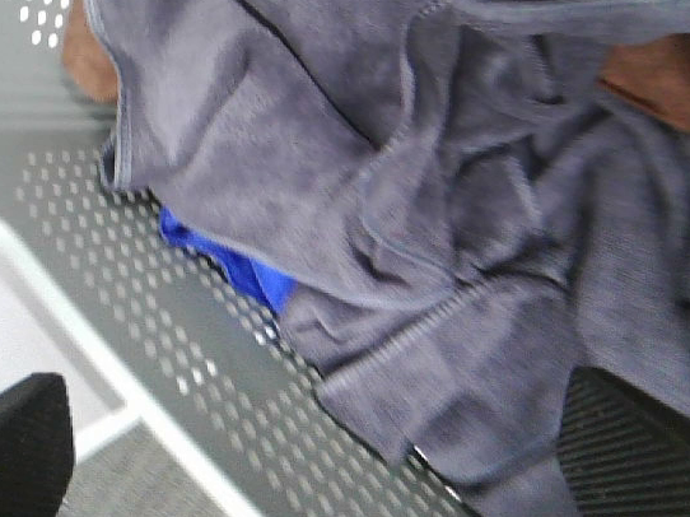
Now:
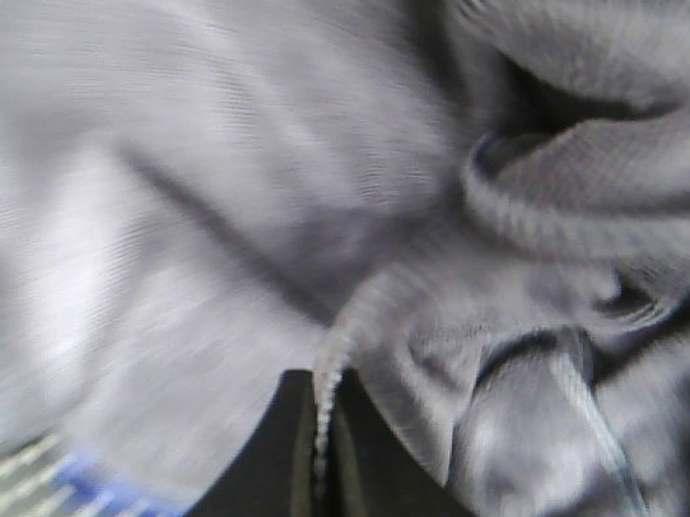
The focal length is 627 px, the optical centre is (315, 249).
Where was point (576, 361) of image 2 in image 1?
[522, 164]
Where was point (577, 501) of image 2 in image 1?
[513, 253]
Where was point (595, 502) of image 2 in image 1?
[524, 254]
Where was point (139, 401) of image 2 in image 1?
[222, 176]
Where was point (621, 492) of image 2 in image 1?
[542, 246]
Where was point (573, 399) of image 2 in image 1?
[518, 188]
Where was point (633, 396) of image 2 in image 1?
[557, 182]
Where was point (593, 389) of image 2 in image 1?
[532, 182]
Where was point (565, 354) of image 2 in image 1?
[516, 160]
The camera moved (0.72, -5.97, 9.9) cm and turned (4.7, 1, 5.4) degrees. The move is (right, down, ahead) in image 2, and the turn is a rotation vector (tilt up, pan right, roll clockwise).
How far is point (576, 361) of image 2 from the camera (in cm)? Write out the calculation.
Match in image 1: (522, 164)
Lens distortion: small
With the camera's turn undone = (522, 164) rotated by (-4.7, -1, -5.4) degrees = (502, 198)
Shift in y = 198 - 361 = -163 px
Pixels from centre = 198 - 249 = -51 px
Depth = (focal length * move down - pixels from centre * move ahead) / shift = (627 * (-5.97) - (-51) * 9.9) / (-163) = (-3743.19 - (-504.9)) / (-163) = -3238.29 / (-163) = 19.9 cm
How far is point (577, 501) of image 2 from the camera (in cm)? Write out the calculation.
Match in image 1: (513, 253)
Lens distortion: small
With the camera's turn undone = (513, 253) rotated by (-4.7, -1, -5.4) degrees = (503, 286)
Shift in y = 286 - 501 = -215 px
Pixels from centre = 286 - 249 = 37 px
Depth = (focal length * move down - pixels from centre * move ahead) / shift = (627 * (-5.97) - 37 * 9.9) / (-215) = (-3743.19 - 366.3) / (-215) = -4109.49 / (-215) = 19.1 cm
